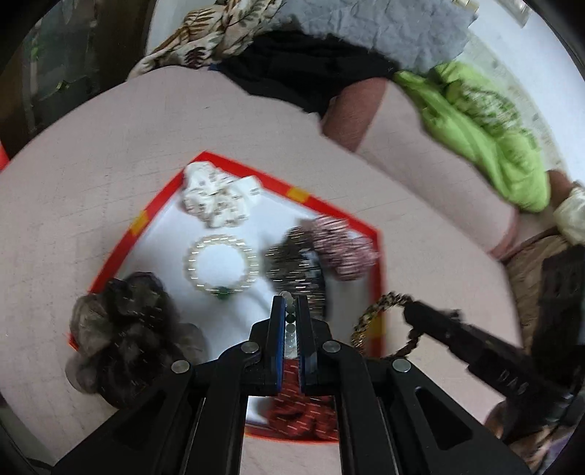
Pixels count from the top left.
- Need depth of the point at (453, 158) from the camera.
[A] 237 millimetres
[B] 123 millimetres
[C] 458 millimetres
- [C] 458 millimetres
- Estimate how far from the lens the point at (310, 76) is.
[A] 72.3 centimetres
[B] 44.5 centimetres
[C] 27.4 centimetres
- [B] 44.5 centimetres
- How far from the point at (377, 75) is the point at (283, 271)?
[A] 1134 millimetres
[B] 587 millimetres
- [B] 587 millimetres
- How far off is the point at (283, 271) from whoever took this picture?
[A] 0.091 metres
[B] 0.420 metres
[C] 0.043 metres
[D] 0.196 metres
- [D] 0.196 metres
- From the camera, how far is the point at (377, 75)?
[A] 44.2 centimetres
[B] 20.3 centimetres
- [A] 44.2 centimetres
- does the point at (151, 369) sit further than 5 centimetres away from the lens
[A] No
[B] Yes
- [B] Yes
